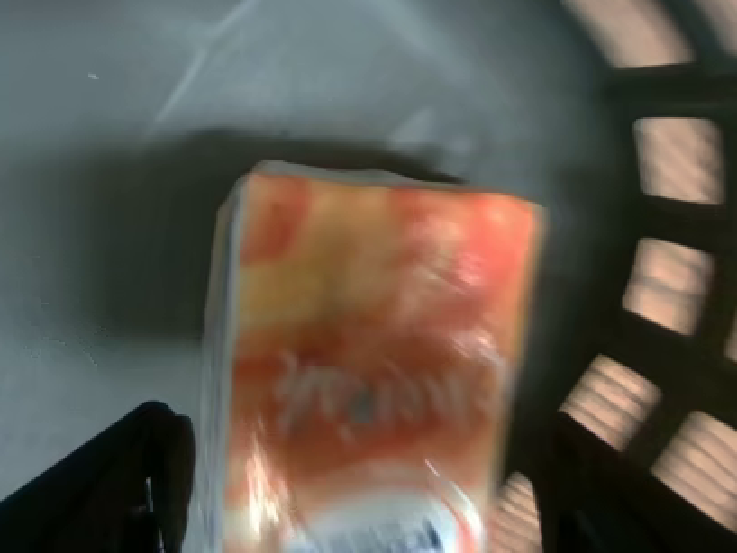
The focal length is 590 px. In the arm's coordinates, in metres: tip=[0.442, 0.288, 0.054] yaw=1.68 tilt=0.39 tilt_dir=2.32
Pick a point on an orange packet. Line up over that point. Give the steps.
Orange packet: at (377, 271)
Spot straight below the gripper: (352, 437)
Error right in the picture ≈ 0.004 m
Error up in the picture ≈ 0.028 m
Picture right, in the arm's axes = (cos(yaw), sin(yaw)) = (cos(1.68), sin(1.68)) = (-0.109, 0.994)
Picture up, in the arm's axes = (-sin(yaw), cos(yaw)) = (-0.994, -0.109)
Move = error right * picture right + error up * picture up = 0.004 * (-0.109, 0.994) + 0.028 * (-0.994, -0.109) = (-0.028, 0.001) m
New position = tip + move = (0.442, 0.288) + (-0.028, 0.001) = (0.414, 0.289) m
Length of the move = sqrt((-0.028)^2 + 0.001^2) = 0.028 m
Already lined up (within 0.02 m)? 0.028 >= 0.02, so no
